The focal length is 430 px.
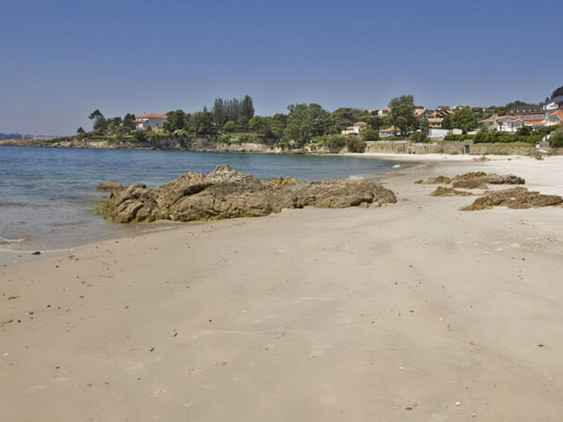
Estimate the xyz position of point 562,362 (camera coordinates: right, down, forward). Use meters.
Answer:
(2.45, 1.32, 3.73)

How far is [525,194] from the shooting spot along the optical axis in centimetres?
1281

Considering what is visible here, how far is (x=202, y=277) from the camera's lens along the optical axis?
648cm

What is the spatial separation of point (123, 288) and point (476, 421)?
4770 mm

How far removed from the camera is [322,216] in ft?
40.8

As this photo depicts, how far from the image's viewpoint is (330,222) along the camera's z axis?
1121 cm

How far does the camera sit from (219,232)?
10555 mm

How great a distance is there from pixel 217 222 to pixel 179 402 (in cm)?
953

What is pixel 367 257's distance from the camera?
7216 millimetres

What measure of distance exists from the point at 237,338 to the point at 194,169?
1635 inches

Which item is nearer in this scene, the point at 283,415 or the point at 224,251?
the point at 283,415

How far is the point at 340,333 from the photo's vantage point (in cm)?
440

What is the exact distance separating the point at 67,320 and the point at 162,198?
965 cm

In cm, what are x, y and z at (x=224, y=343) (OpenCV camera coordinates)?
(-56, 131, 422)

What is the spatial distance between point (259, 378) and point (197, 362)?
24.6 inches

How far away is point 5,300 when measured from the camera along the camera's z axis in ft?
18.6

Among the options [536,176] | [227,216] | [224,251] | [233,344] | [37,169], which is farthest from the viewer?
[37,169]

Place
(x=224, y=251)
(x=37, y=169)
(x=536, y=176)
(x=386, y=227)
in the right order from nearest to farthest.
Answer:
(x=224, y=251), (x=386, y=227), (x=536, y=176), (x=37, y=169)

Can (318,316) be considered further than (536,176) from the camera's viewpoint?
No

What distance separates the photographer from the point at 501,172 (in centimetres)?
3013

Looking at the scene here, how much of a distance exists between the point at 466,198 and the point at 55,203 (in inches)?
607

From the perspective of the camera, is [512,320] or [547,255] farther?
[547,255]

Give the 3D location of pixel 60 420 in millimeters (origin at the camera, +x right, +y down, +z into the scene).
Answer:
(-1591, 1509, 3080)
